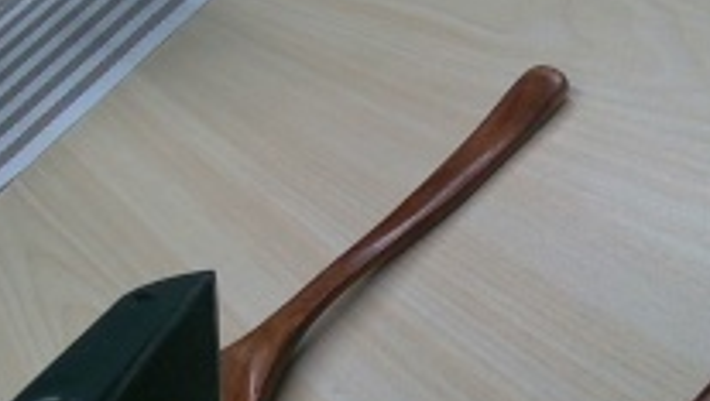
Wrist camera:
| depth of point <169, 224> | 0.257 metres |
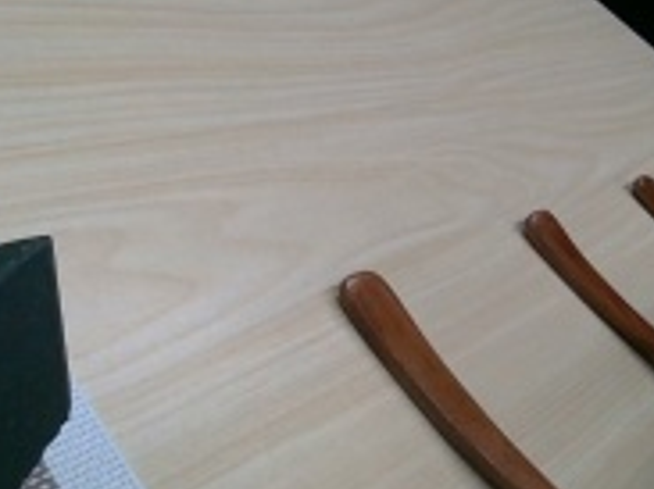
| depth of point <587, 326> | 0.269 metres |
